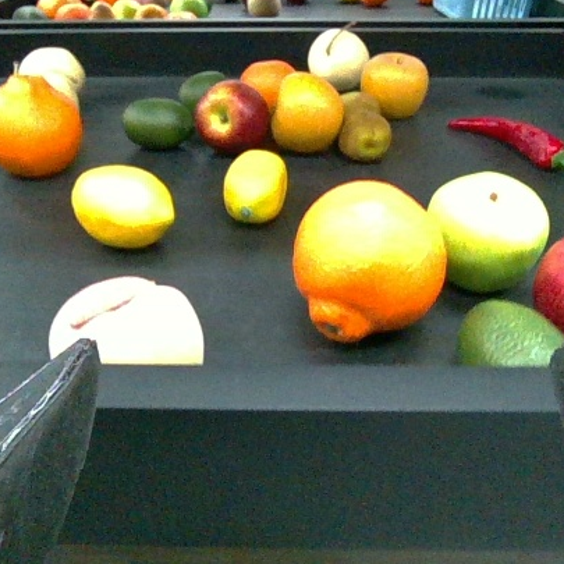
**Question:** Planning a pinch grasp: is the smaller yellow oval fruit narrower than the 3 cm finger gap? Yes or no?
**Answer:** No

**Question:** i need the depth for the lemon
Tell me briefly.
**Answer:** Its depth is about 42.4 cm.

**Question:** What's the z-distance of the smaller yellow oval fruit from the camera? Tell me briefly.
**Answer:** It's 47.0 cm away.

